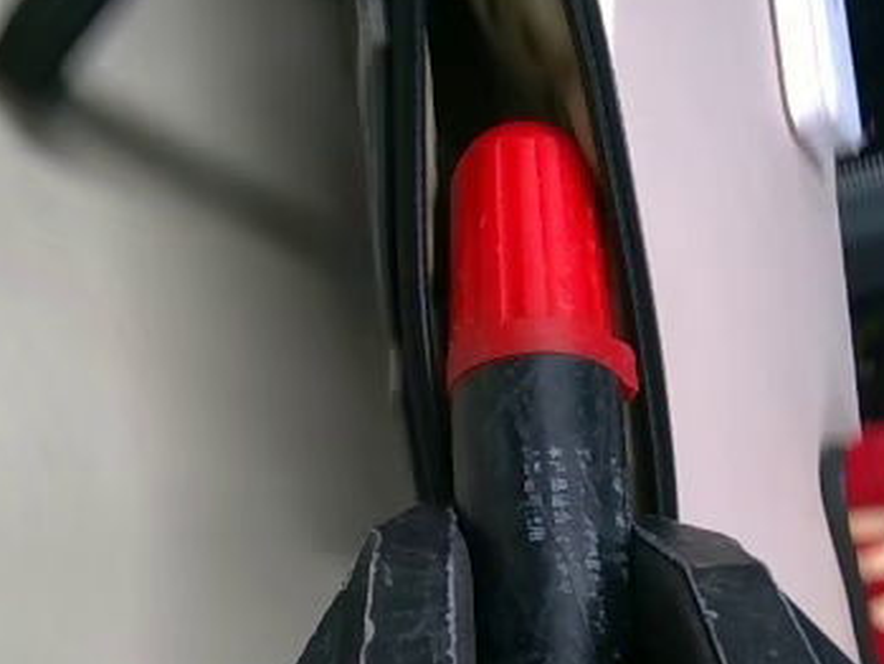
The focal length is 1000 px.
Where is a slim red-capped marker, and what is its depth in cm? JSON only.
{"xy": [533, 330], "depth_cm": 9.9}
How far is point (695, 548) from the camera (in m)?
0.09
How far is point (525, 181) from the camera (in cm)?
11.0
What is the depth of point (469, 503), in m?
0.09
